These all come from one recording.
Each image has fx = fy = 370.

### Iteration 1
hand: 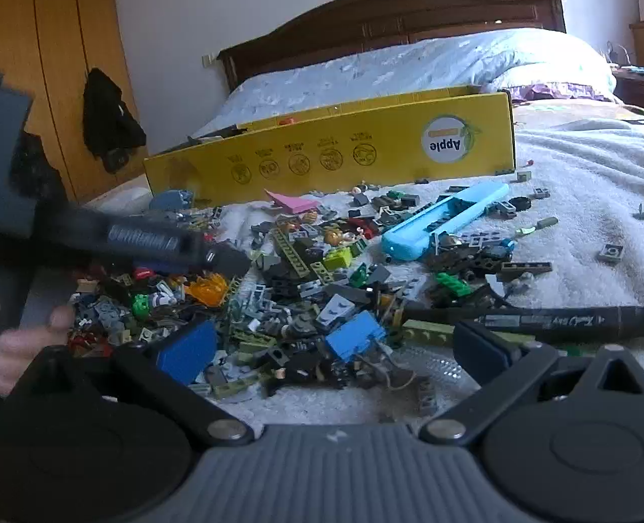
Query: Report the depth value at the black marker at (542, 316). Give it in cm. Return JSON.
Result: {"estimate_cm": 15.0}
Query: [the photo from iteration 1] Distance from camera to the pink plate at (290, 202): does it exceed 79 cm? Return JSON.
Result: {"estimate": false}

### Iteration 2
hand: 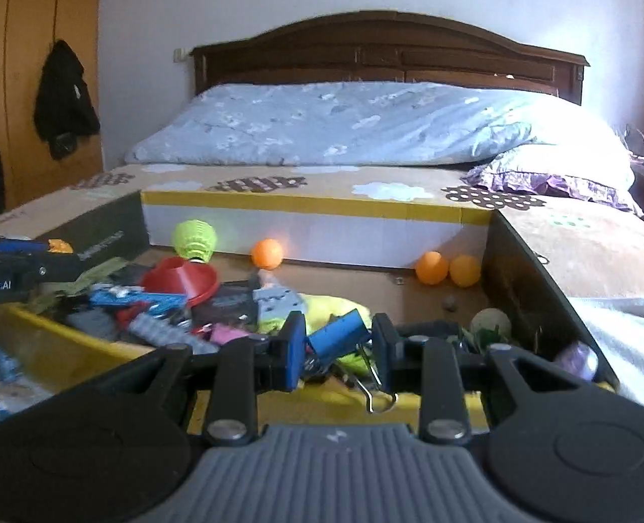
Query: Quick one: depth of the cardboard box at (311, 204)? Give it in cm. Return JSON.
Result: {"estimate_cm": 47.6}
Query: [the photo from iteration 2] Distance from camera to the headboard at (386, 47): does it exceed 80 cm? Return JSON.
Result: {"estimate": true}
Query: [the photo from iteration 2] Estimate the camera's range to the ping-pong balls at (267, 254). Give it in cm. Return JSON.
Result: {"estimate_cm": 47.4}
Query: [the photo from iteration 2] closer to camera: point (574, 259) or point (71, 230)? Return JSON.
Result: {"estimate": "point (71, 230)"}
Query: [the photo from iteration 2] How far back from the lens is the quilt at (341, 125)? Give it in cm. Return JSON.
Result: {"estimate_cm": 128.4}
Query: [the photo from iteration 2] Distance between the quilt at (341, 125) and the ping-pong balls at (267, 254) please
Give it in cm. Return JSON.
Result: {"estimate_cm": 95.0}
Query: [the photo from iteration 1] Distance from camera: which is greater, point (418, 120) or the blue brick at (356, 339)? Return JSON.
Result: {"estimate": "point (418, 120)"}
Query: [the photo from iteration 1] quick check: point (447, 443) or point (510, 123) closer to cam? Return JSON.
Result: {"estimate": "point (447, 443)"}
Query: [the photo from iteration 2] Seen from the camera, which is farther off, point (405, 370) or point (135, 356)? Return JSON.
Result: {"estimate": "point (135, 356)"}
